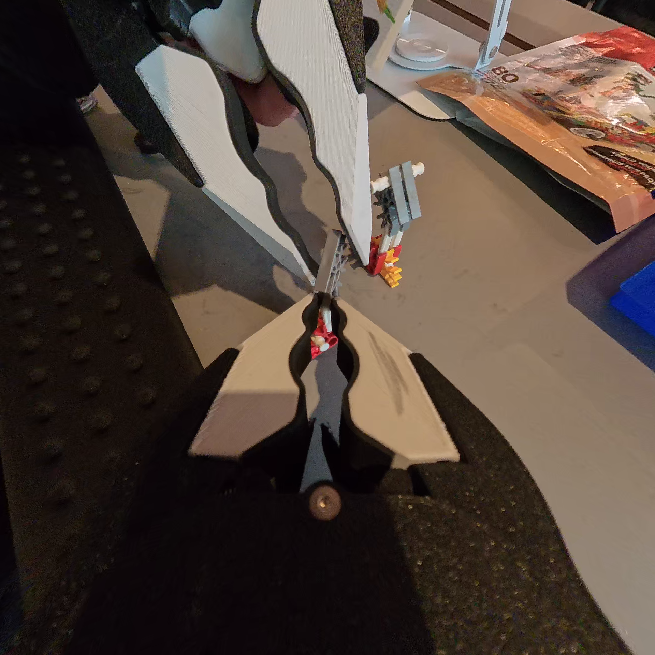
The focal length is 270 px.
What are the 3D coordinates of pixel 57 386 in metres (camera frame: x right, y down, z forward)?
(-0.144, 0.032, 0.147)

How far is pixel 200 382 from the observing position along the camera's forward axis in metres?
0.08

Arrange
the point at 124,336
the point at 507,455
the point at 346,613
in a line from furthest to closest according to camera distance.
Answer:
the point at 124,336, the point at 507,455, the point at 346,613

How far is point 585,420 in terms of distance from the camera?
160 millimetres

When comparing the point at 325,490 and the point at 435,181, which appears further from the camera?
the point at 435,181

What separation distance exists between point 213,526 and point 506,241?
25.5 centimetres

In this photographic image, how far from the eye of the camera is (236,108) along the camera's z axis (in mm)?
106

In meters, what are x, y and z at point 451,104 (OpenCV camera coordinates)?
(0.131, -0.234, 0.289)

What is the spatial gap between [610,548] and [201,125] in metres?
0.26

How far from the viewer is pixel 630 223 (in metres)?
0.21

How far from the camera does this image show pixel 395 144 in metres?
0.27

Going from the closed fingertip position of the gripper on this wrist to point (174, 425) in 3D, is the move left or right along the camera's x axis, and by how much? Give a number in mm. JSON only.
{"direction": "left", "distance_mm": 39}

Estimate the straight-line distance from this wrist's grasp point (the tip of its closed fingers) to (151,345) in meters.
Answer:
0.10

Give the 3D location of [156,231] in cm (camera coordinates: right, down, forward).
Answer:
(-13.6, -7.7, 21.9)

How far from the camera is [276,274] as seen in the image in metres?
0.20

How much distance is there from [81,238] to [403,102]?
324 millimetres

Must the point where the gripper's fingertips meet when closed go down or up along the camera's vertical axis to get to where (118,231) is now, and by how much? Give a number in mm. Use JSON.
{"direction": "up", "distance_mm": 53}

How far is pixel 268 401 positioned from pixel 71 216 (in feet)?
0.75

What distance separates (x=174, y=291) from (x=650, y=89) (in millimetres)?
517

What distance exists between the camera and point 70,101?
0.869ft

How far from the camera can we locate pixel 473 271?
0.20 metres

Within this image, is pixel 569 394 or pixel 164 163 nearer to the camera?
pixel 569 394

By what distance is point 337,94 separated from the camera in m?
0.10

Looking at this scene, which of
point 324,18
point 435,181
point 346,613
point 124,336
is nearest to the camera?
point 346,613

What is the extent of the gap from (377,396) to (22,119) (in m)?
0.38

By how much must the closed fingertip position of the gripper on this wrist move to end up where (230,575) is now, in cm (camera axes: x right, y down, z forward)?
(-1.6, 5.3, -11.0)
